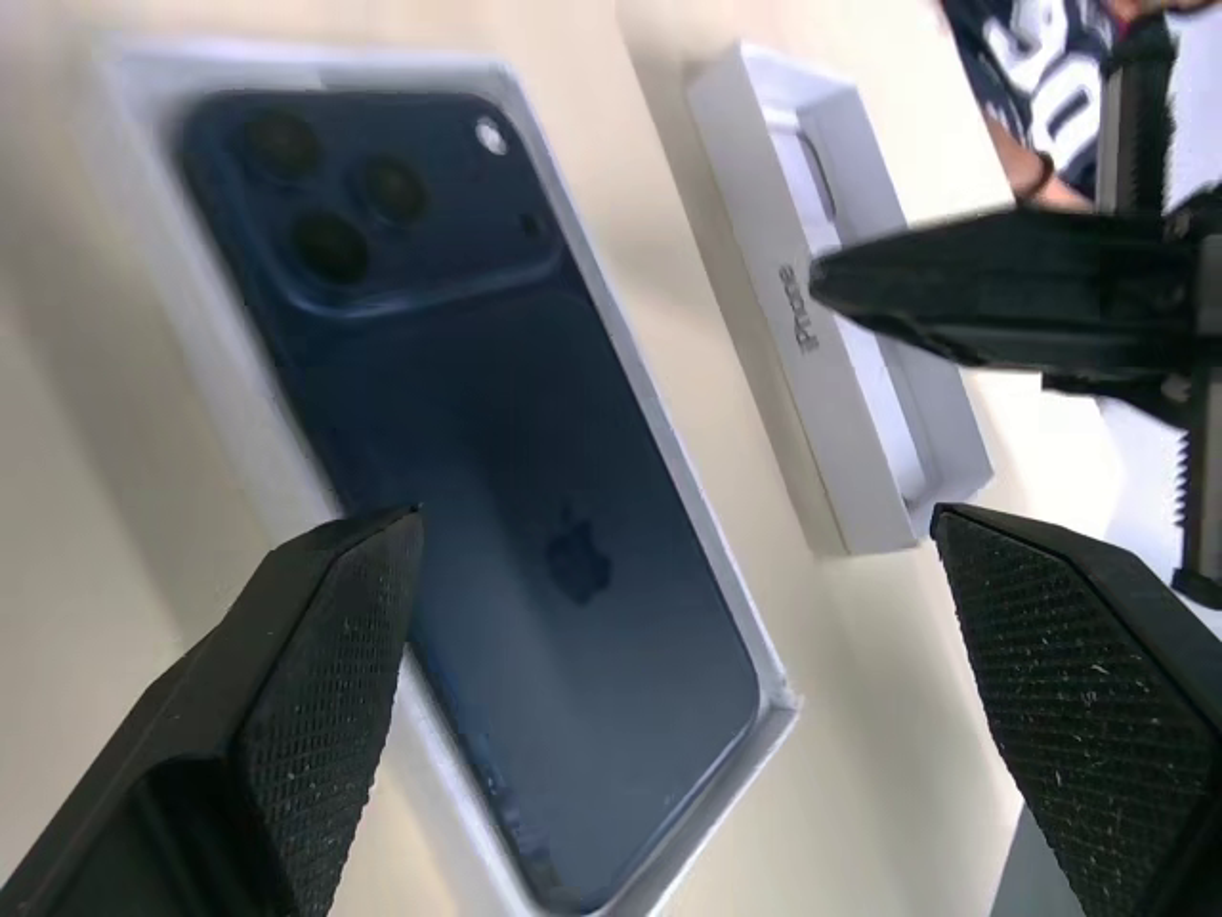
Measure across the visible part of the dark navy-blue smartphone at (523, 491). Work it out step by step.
True size ~ 17.1 cm
Edge pixels: (304, 60), (699, 838)
Size in pixels = sqrt((699 - 304)**2 + (838 - 60)**2) = 873 px
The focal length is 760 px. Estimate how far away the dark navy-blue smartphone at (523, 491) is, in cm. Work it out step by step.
Depth = focal length * true size / size in pixels = 760 * 17.1 / 873 = 14.9 cm
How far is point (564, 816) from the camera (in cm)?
13.0
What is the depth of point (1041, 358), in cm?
14.7
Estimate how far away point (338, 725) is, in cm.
7.2
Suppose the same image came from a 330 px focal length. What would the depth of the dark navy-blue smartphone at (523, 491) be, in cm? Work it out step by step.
Depth = focal length * true size / size in pixels = 330 * 17.1 / 873 = 6.5 cm
